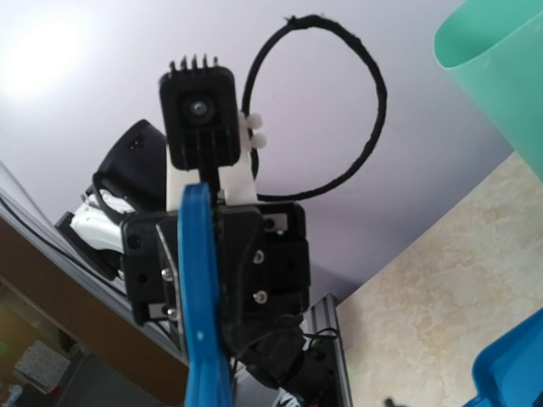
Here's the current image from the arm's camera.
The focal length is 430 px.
point 277,248 range from camera (cm): 24
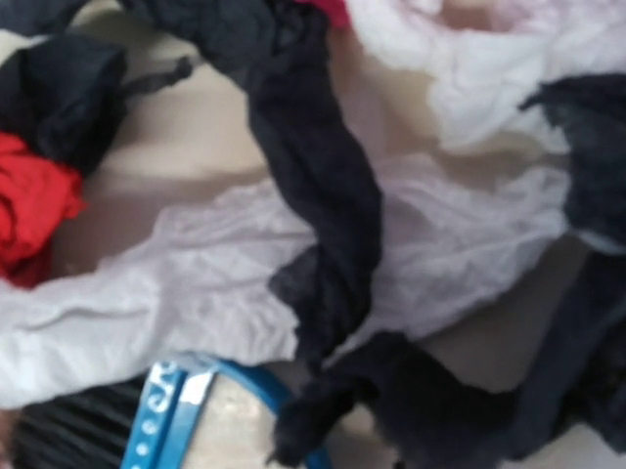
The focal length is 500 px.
point 33,217 range from camera (cm): 9
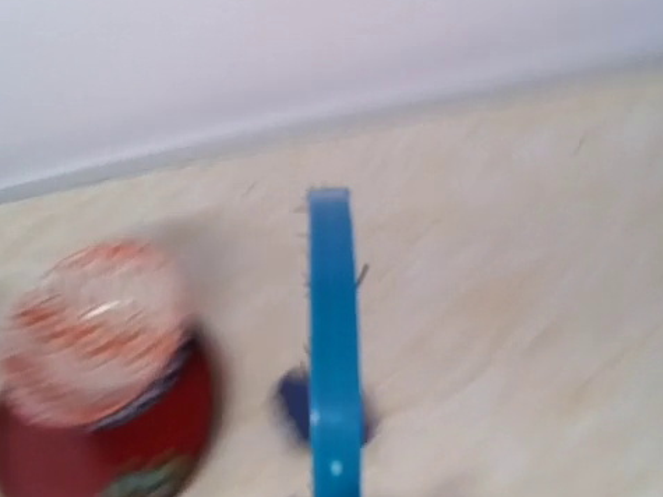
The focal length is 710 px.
point 32,275 range from camera (cm): 51
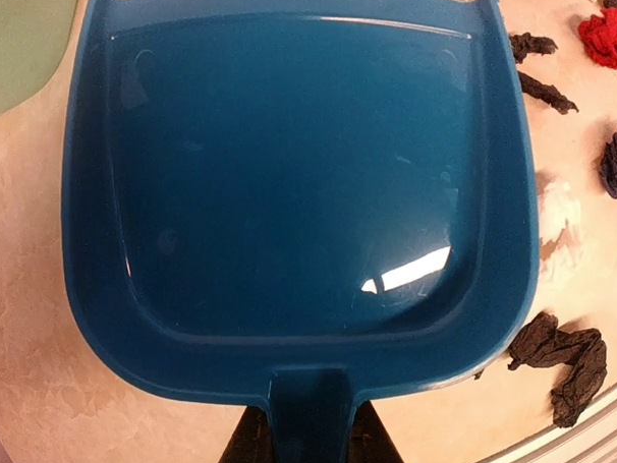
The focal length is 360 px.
point 101,117 range from camera (cm): 9
